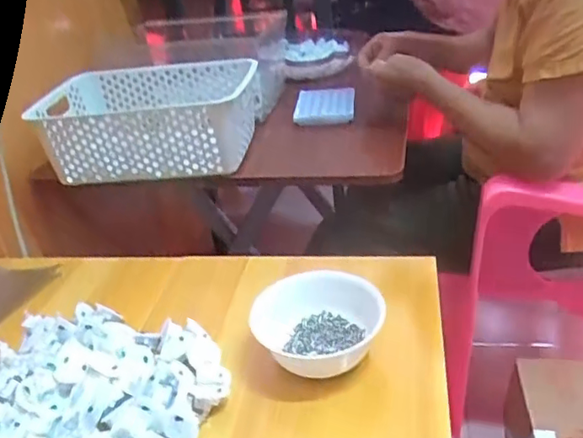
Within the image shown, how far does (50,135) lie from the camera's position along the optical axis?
79.8 cm

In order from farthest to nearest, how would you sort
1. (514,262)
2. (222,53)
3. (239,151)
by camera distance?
(222,53) > (514,262) > (239,151)

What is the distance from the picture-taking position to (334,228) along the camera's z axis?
115.4 cm

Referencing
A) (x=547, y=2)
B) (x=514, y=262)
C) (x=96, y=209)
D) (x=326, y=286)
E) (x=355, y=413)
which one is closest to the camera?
(x=355, y=413)

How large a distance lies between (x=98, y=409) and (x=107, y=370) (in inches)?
1.39

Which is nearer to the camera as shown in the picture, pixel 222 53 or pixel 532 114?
pixel 532 114

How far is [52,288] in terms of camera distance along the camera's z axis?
680mm

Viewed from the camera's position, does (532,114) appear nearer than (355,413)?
No

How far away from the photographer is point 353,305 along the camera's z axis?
1.746ft

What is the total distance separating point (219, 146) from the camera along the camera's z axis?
0.770m

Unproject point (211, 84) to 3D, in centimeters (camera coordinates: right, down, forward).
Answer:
(-12.9, -21.8, 93.1)

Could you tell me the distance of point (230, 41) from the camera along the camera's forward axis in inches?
38.87

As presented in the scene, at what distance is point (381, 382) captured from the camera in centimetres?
48.8

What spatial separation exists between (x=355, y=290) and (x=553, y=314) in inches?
34.32

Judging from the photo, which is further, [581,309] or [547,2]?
[581,309]

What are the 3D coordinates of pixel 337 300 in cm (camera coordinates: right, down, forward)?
(4.3, 7.6, 53.6)

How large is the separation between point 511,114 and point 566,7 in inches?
5.39

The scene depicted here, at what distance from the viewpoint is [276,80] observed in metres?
1.063

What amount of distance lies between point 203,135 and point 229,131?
3.6cm

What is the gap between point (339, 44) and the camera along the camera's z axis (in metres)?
1.208

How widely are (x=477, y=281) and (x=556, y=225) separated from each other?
20.0 centimetres

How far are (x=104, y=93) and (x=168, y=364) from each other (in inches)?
22.94

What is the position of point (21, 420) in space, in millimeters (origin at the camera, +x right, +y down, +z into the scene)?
(-220, 164, 468)
